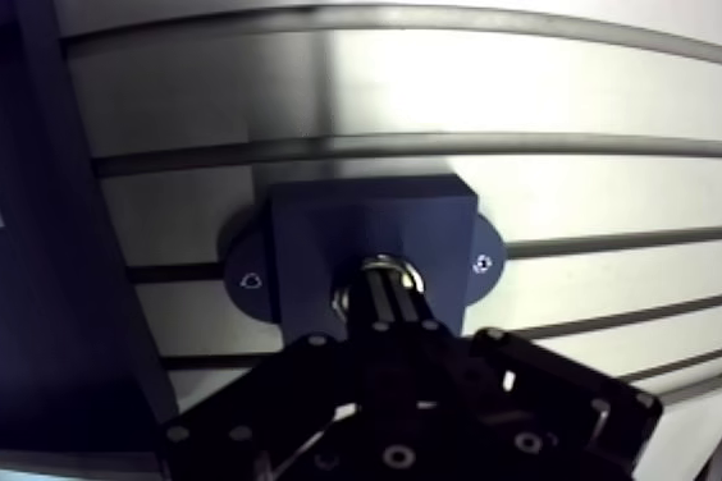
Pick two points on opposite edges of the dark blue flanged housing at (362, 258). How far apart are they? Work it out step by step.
Actual size ≈ 11.6 cm
Endpoints: (226, 267), (504, 249)
Size in pixels = sqrt((504 - 226)^2 + (267 - 249)^2) = 279 px
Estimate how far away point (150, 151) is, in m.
0.187
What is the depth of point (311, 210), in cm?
17.2
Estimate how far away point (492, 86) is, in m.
0.173
